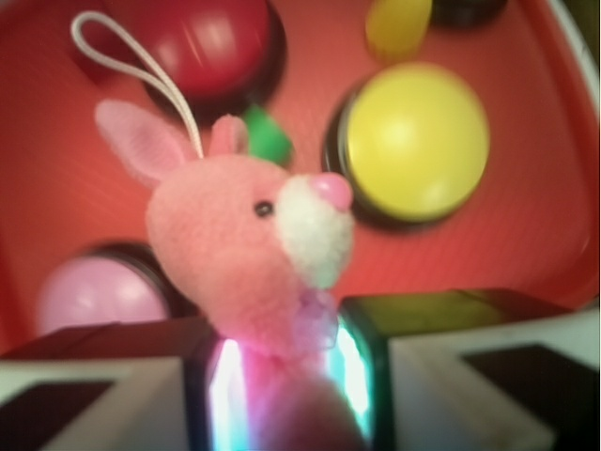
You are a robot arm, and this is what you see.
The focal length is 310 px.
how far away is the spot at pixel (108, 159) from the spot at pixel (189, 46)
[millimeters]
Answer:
85 millimeters
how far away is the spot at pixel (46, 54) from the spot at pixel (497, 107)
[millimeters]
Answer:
297 millimeters
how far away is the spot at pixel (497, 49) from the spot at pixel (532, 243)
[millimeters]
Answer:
128 millimeters
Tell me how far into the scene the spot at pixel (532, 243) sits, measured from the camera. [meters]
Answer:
0.183 meters
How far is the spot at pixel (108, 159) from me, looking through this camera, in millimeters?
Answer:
187 millimeters
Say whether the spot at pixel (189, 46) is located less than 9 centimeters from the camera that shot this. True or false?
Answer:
false
